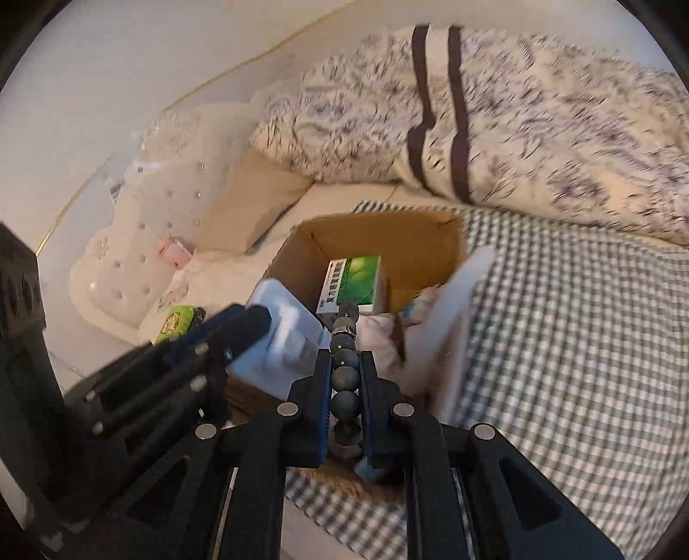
the white flat panel at (443, 309) camera range = 18.8 centimetres
camera-to-surface at (537, 244) distance = 33.0 centimetres
farther from viewpoint the open cardboard box at (413, 237) vs the surface at (369, 429) = the open cardboard box at (413, 237)
closest to lens, the flat pale blue-white case at (284, 340) or the surface at (165, 156) = the flat pale blue-white case at (284, 340)
distance camera to the green-and-white medicine box at (353, 284) = 33.9 centimetres
the green packet at (174, 323) depth = 51.1 centimetres
depth reading for the surface at (166, 246) = 83.3 centimetres
